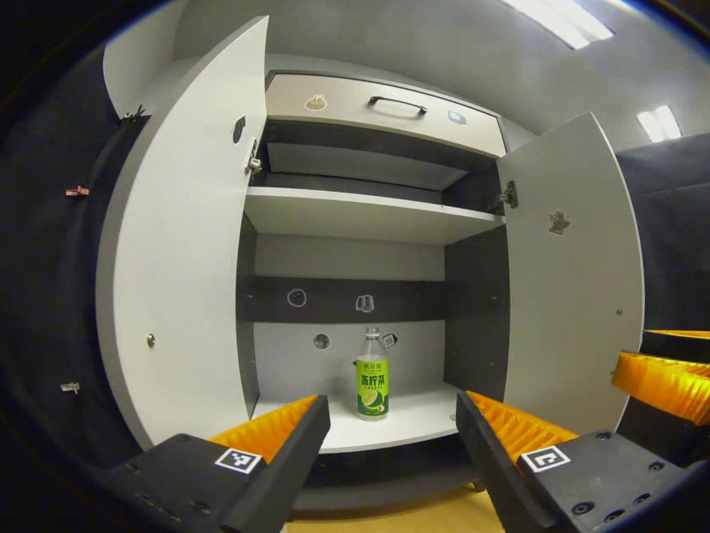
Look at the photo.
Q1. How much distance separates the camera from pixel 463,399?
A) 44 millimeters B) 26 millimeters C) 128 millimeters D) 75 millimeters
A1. C

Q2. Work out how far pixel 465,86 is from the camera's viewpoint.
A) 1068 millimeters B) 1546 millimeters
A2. B

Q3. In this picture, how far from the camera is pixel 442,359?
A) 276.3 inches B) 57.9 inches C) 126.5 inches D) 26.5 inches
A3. D

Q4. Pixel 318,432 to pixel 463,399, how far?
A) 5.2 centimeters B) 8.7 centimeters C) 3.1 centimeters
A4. B

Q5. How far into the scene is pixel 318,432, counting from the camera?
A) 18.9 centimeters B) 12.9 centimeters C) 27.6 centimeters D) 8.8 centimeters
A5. B

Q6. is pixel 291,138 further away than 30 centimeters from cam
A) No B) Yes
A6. B

